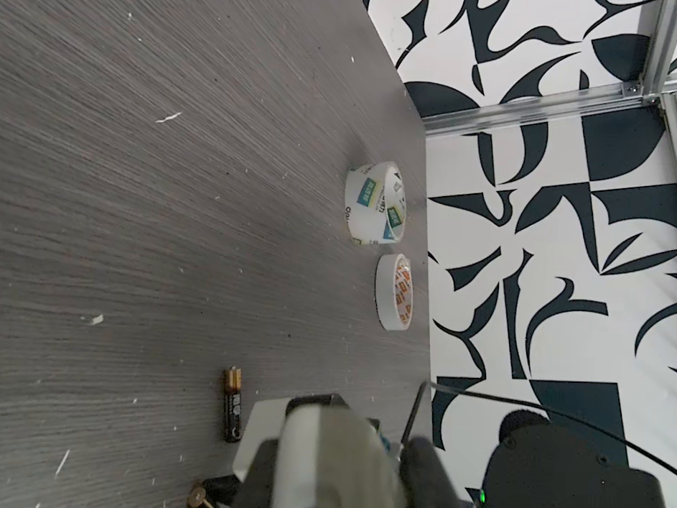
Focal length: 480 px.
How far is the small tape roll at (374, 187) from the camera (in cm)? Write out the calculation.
Physical size ~ 8.3 cm
Opposite edges: (372, 164), (377, 243)
Size in pixels = sqrt((377 - 372)**2 + (243 - 164)**2) = 79 px
Distance from the camera = focal length * physical size / size in pixels = 480 * 8.3 / 79 = 50.4 cm
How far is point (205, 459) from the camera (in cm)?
29.3
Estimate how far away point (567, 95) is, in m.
0.934
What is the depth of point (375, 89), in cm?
69.1
